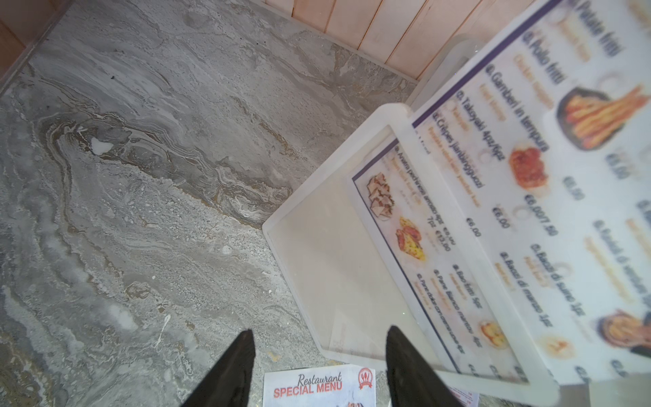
**Which way is the DIM SUM INN sheet near (x=534, y=136) from the gripper, left or right?**
right

**fingertips to the DIM SUM INN sheet near (x=534, y=136), forward component along the tool axis only? Report lengths in millimetres. Just the number.**
36

**For the tool to point directly at the DIM SUM INN sheet near (x=534, y=136), does it move up or down in the camera picture?**
up

